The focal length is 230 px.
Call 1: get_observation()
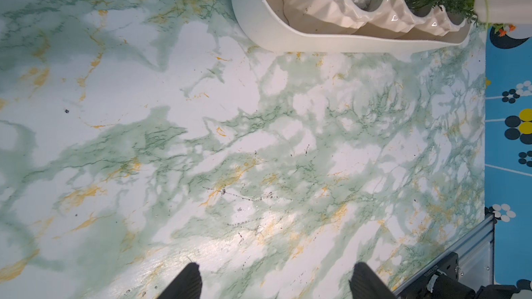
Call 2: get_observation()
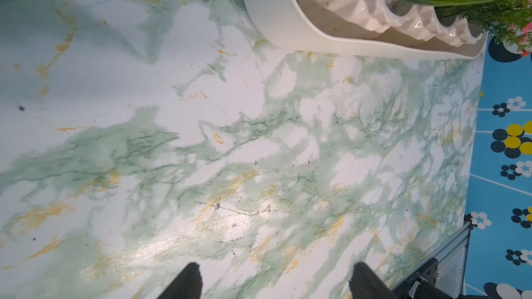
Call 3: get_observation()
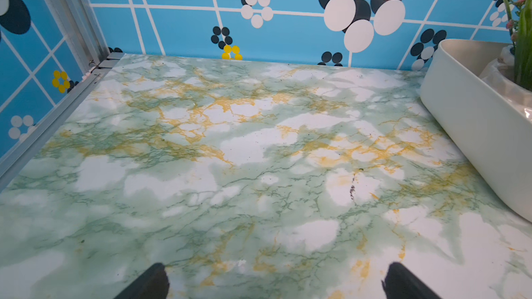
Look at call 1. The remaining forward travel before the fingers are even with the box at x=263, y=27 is 0.164 m.
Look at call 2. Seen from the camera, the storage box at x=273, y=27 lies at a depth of 0.185 m.
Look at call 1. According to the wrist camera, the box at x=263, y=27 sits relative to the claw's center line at 0.087 m up.
